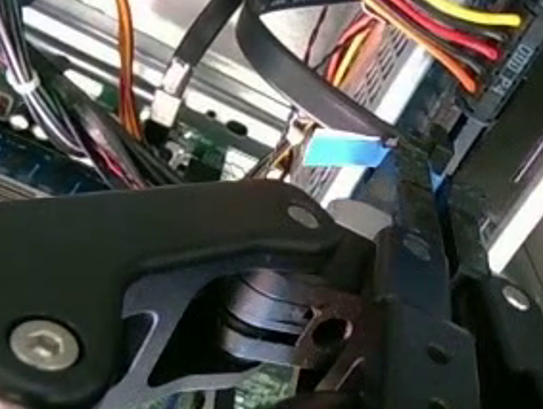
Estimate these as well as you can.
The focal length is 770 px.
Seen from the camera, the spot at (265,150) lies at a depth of 0.323 m.
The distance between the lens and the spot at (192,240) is 0.098 m.
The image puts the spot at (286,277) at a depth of 0.109 m.
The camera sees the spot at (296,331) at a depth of 0.113 m.
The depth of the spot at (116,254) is 0.090 m.
